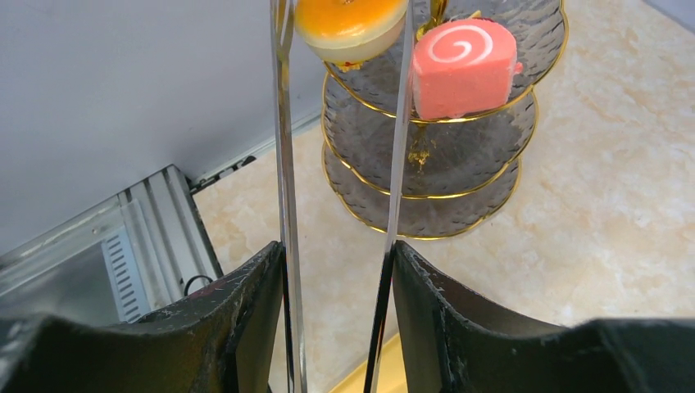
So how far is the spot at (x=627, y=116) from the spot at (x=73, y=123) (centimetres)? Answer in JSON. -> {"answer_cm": 67}
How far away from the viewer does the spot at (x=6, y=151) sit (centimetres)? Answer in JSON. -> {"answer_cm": 38}
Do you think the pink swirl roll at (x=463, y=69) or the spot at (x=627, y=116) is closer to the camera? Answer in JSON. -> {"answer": "pink swirl roll at (x=463, y=69)"}
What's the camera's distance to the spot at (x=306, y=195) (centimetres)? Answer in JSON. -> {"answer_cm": 46}
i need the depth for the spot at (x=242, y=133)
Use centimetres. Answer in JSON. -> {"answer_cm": 52}
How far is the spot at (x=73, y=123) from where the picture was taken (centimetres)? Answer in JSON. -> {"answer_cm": 39}
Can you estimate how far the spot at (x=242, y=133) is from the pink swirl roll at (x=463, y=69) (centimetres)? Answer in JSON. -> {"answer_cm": 40}
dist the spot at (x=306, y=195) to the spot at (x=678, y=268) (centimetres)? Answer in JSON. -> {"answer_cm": 42}
